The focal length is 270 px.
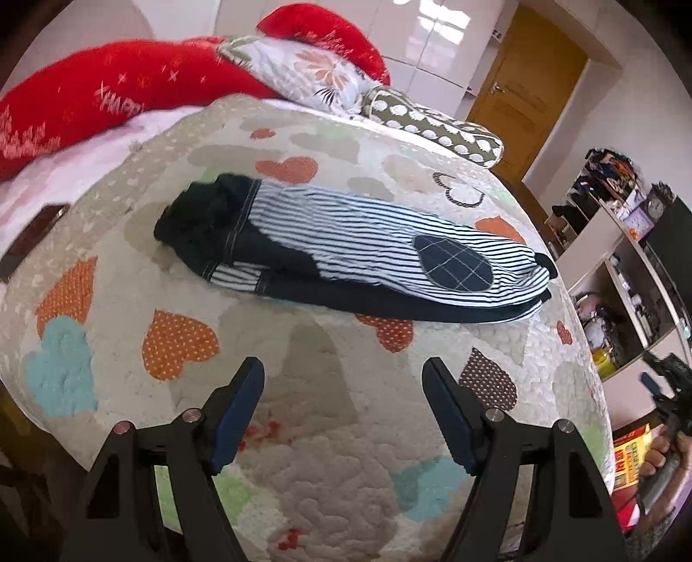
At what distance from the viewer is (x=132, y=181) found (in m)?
0.250

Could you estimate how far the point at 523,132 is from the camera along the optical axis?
6.532 feet

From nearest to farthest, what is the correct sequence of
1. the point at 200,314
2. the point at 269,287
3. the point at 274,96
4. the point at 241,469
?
the point at 241,469 < the point at 200,314 < the point at 269,287 < the point at 274,96

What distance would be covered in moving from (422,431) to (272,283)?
161 millimetres

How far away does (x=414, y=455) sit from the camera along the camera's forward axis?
15.6 centimetres

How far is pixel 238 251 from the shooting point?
19.8cm

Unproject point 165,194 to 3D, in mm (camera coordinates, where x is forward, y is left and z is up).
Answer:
(254, 215, 116)

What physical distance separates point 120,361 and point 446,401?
8.04 inches

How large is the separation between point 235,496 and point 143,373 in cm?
10.2

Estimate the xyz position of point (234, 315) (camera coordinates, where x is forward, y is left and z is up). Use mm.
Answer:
(189, 82, -19)

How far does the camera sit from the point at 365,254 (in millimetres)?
239

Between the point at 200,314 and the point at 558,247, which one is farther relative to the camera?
the point at 558,247

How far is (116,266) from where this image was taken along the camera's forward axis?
0.179 m

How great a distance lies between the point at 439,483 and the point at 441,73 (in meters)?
2.244

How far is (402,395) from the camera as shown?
18.4cm

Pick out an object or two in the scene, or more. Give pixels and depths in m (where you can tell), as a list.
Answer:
- red pillow (100,95)
- pants (346,255): 0.229 m
- bed (302,432): 0.152 m

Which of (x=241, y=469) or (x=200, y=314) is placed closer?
(x=241, y=469)

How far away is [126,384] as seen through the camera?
12.9 cm
